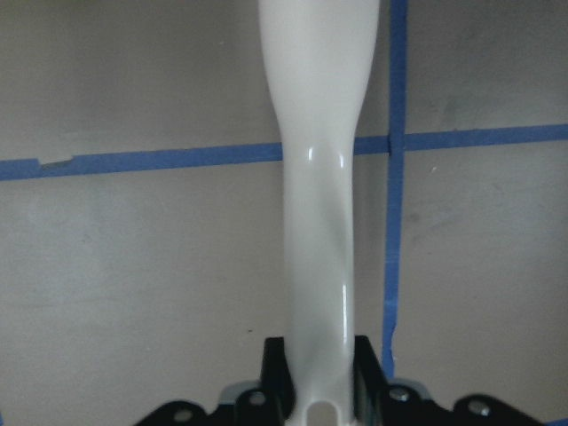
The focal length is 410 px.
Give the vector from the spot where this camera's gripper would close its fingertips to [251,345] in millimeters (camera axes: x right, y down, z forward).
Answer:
(-33, 20, 84)

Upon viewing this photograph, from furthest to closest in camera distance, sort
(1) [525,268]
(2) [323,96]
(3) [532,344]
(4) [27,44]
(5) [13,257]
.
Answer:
1. (3) [532,344]
2. (1) [525,268]
3. (5) [13,257]
4. (4) [27,44]
5. (2) [323,96]

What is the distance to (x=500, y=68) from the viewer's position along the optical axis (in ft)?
0.746

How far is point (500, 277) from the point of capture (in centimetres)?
26.9

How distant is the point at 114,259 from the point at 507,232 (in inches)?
9.20

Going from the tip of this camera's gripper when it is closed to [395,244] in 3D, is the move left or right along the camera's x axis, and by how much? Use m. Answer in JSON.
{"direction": "right", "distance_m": 0.053}

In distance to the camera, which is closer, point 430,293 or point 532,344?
point 430,293

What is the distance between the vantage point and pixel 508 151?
24.4 cm

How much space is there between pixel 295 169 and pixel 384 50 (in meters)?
0.126

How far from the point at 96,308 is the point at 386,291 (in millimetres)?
166

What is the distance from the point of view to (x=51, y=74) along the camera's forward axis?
18.2 centimetres

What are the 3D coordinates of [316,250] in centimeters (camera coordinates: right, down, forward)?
(0.8, 1.2, 11.7)

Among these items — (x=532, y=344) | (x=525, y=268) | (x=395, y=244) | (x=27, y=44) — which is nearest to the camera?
(x=27, y=44)

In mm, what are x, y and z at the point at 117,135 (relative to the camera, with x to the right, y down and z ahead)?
(-82, -36, 195)

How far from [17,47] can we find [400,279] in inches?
9.10

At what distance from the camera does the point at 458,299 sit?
0.267 m

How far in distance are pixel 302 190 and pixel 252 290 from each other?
0.424 feet

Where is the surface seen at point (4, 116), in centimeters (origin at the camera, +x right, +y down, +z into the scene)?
(-12.7, -4.2, 18.2)

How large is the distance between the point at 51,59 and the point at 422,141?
18.9cm

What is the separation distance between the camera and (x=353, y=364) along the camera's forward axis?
139 millimetres

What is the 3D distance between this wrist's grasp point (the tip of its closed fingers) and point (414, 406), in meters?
0.057

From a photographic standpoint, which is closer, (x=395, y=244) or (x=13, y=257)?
(x=13, y=257)

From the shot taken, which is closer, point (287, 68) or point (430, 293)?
point (287, 68)

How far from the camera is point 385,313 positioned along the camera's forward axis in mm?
258

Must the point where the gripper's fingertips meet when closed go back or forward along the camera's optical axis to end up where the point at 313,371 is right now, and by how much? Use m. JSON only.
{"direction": "back", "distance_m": 0.034}

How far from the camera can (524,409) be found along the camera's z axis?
0.312m

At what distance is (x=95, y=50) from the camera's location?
0.600 ft
